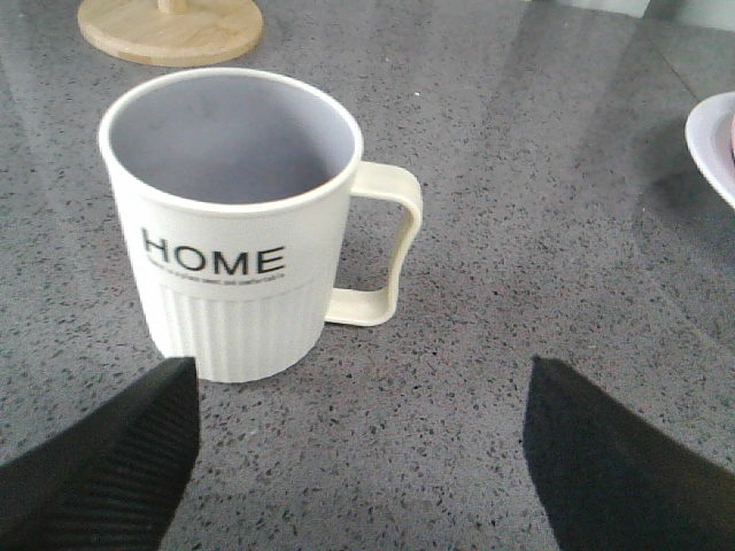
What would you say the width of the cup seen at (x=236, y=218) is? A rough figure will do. It measures about 10 cm.
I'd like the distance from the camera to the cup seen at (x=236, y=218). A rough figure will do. That's 16 cm.
